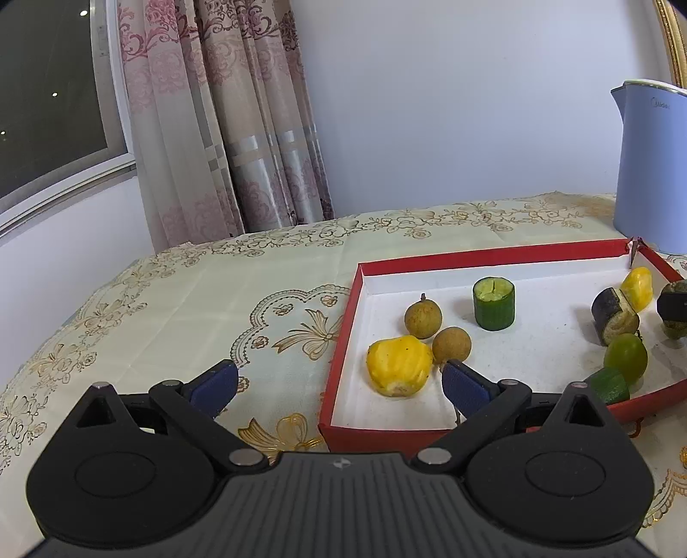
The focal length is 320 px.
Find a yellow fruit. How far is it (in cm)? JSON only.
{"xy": [399, 363], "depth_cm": 19.8}
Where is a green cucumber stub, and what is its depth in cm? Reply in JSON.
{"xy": [492, 293], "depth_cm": 22.2}
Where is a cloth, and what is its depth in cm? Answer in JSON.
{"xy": [261, 301], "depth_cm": 35.3}
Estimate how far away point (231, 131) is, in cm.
75.5
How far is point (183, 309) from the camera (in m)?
0.37
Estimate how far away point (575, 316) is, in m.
0.22
